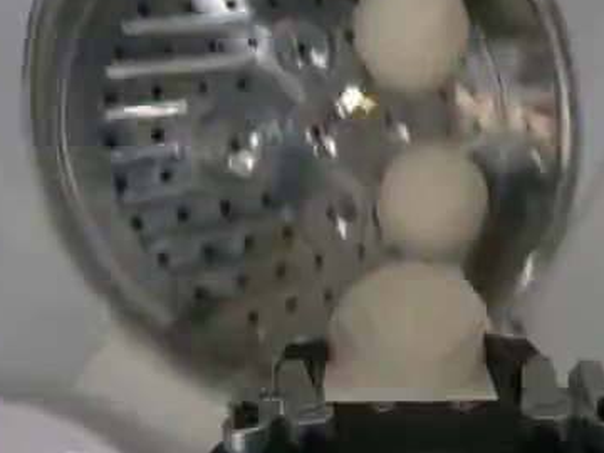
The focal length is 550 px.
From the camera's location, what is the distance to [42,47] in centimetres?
24.4

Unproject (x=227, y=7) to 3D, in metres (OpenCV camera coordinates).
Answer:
(-0.042, -0.128, 0.327)

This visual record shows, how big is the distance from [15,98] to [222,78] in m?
0.198

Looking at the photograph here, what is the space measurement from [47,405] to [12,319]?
7.0cm

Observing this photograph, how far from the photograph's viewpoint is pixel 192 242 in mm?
330

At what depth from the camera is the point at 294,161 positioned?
343 millimetres

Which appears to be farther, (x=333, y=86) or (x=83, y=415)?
(x=83, y=415)

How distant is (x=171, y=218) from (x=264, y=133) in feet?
0.242

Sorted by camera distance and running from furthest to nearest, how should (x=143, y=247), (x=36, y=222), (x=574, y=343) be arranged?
(x=574, y=343) > (x=36, y=222) > (x=143, y=247)

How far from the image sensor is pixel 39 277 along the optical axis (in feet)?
1.459

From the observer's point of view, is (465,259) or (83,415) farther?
(83,415)

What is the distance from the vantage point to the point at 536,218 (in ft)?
1.042

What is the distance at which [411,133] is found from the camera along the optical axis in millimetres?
361

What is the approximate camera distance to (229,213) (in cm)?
33.6

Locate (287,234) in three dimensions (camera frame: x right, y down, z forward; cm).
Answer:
(-0.7, 0.5, 34.6)

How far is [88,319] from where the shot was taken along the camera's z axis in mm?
454

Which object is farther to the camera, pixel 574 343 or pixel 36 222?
pixel 574 343

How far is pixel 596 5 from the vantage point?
0.570m

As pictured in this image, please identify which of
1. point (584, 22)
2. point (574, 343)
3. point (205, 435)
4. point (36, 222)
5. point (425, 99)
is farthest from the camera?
point (584, 22)

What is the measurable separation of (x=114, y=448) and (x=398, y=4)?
37.4cm

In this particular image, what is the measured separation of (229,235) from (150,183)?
0.174 ft

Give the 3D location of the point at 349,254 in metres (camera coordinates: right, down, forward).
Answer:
(0.032, 0.018, 0.358)

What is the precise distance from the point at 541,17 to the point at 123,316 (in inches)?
11.22
